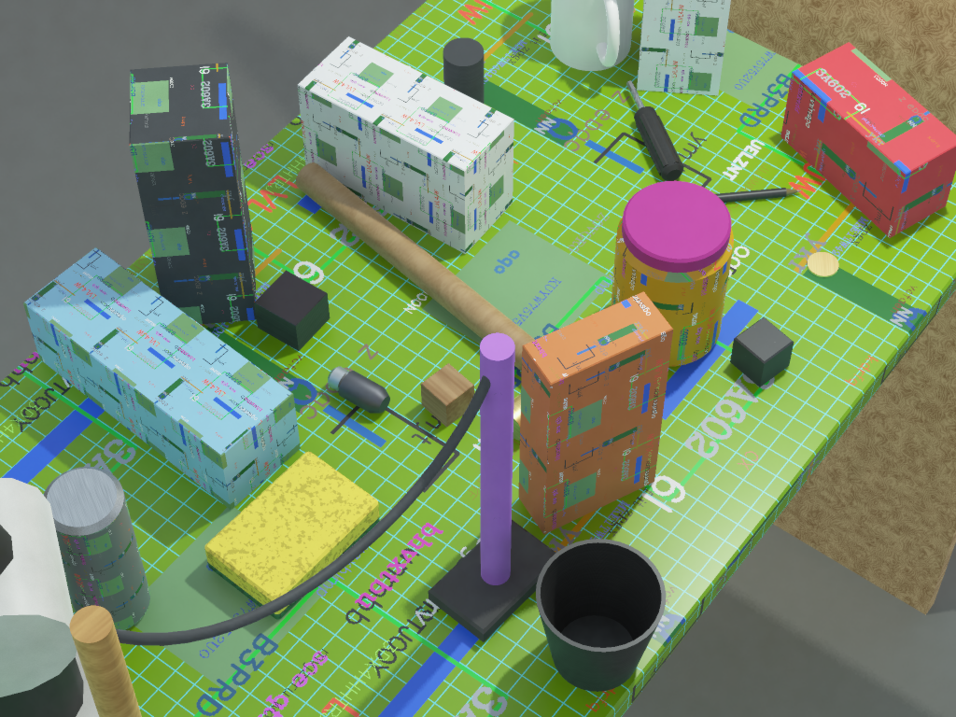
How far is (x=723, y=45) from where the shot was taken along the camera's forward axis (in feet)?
5.335

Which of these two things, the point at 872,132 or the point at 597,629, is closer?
the point at 597,629

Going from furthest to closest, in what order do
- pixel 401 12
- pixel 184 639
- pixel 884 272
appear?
pixel 401 12
pixel 884 272
pixel 184 639

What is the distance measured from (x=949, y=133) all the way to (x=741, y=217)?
175 millimetres

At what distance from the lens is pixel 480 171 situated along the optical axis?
1.515m

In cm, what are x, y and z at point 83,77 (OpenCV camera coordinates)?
(-58.1, -41.4, 290.9)

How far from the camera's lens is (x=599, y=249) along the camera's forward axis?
1.571 meters

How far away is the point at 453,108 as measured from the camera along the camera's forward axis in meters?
1.529

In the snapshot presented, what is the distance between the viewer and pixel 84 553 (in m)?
1.274

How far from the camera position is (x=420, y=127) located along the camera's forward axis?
151.7 centimetres

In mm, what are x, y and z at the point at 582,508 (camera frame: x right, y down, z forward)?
(74, 107, 1409)

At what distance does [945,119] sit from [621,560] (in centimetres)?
68.1

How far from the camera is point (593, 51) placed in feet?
5.491

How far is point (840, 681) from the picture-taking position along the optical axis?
7.562ft

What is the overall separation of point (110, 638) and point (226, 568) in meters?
0.392

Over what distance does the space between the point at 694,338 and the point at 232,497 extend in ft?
1.180

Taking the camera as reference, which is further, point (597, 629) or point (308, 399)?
point (308, 399)
